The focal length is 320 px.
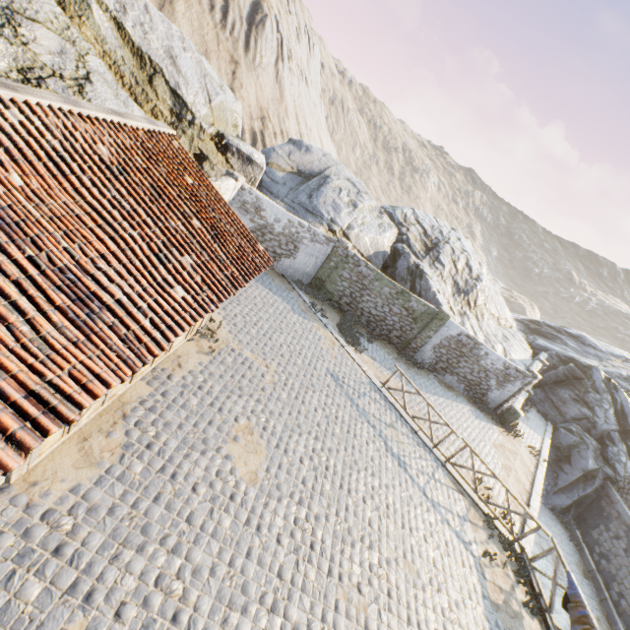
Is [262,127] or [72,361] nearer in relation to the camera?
[72,361]

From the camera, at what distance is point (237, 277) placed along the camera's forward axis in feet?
23.3

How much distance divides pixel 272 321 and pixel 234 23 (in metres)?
35.3

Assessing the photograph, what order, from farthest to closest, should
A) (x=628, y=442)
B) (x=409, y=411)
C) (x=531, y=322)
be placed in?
1. (x=531, y=322)
2. (x=628, y=442)
3. (x=409, y=411)

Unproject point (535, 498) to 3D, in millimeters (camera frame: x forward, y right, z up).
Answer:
(13000, 9080, -7577)

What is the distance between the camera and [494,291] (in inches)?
1214

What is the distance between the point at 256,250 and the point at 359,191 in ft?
47.4

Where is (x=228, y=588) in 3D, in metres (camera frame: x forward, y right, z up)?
(5.36, -1.47, -4.65)

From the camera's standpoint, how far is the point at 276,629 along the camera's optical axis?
5.28m

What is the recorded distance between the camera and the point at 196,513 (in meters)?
5.95

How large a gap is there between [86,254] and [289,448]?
21.0 feet

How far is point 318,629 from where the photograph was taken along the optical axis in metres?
5.61

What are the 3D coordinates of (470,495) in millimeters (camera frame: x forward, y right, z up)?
(10891, 5360, -6245)

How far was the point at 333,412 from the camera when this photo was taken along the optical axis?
34.0 feet

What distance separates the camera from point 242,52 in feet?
105

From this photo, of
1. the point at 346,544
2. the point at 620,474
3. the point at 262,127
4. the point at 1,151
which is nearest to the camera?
the point at 1,151

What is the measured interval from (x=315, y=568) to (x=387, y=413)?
6.48m

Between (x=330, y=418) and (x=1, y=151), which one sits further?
(x=330, y=418)

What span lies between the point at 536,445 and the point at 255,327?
57.7ft

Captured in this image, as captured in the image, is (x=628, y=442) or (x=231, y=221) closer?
(x=231, y=221)

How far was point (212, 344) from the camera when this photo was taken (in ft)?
31.9

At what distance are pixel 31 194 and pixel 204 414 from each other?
17.9 feet

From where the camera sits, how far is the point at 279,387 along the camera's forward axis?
32.4 feet
